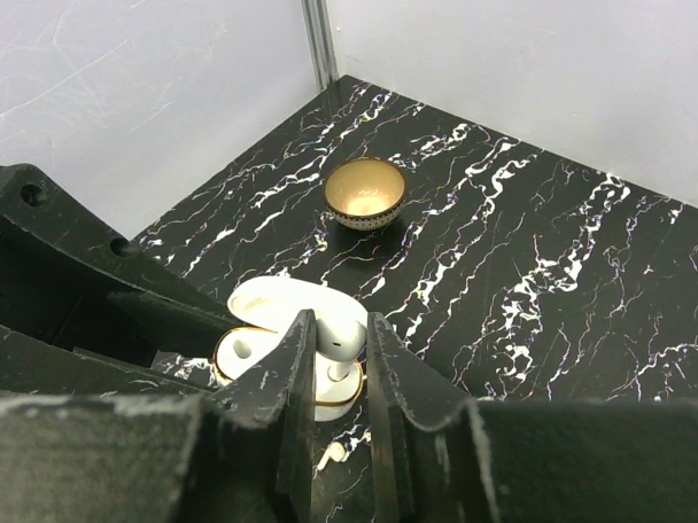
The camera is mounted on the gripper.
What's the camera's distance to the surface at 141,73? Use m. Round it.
Somewhere near 0.60 m.

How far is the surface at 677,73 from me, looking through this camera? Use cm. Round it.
50 cm from the camera.

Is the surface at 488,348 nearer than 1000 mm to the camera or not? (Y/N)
Y

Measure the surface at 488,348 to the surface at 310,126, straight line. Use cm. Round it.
Straight line: 48 cm.

